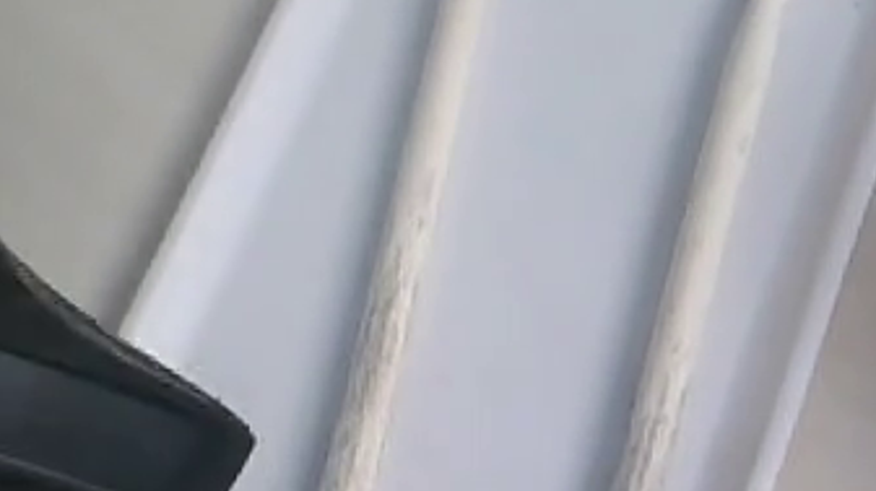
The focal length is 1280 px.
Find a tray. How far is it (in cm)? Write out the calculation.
Location: (573, 206)
Edges: (201, 163), (811, 363)
Apparent size = √((811 - 201)² + (363 - 163)²) = 642 px
Real size ≈ 20.1 cm
Distance from the camera = focal length × real size / apparent size = 1280 × 20.1 / 642 = 40.1 cm
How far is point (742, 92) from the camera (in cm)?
39.6
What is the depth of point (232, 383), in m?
0.390
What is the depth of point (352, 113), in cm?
41.6
